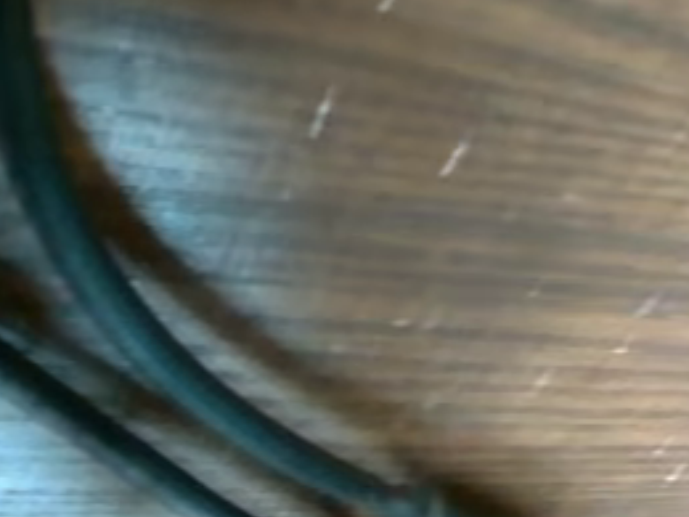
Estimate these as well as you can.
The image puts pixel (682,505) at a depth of 136 millimetres.
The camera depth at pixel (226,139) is 65 millimetres.
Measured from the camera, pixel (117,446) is 85 millimetres away.
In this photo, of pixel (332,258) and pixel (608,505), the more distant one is pixel (608,505).
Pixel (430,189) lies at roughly 74 millimetres from the camera.
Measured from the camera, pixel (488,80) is 67 millimetres away.
